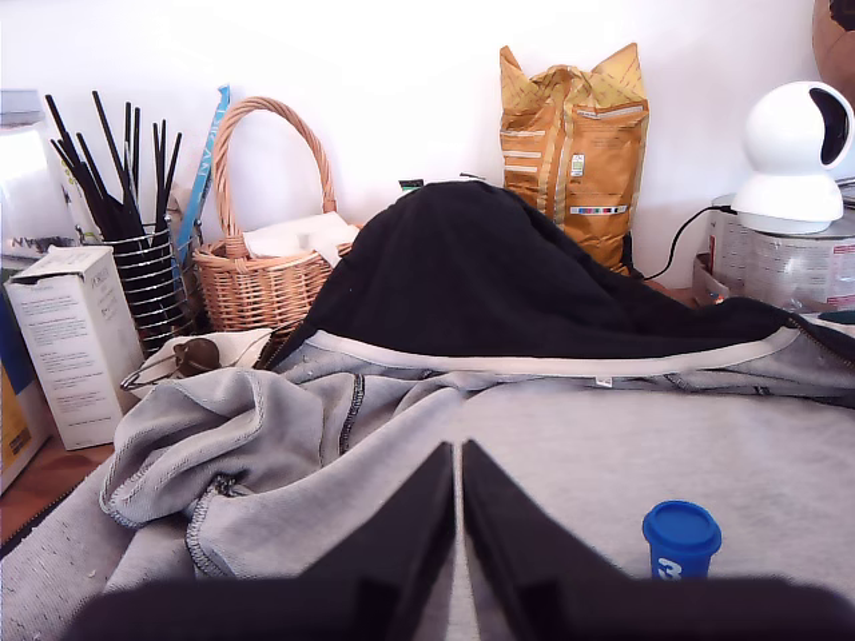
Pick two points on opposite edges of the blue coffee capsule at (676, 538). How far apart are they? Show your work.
Physical span ~ 3.6 cm
Endpoints: (648, 542), (722, 534)
Apparent span = sqrt((722 - 648)**2 + (542 - 534)**2) = 74 px
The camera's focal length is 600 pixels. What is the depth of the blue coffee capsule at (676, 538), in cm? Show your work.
Distance from the camera = focal length * physical span / apparent span = 600 * 3.6 / 74 = 29.2 cm
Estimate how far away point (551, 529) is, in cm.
9.1
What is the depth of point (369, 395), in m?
0.530
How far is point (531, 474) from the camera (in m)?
0.414
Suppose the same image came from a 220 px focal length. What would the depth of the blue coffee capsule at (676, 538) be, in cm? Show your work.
Distance from the camera = focal length * physical span / apparent span = 220 * 3.6 / 74 = 10.7 cm
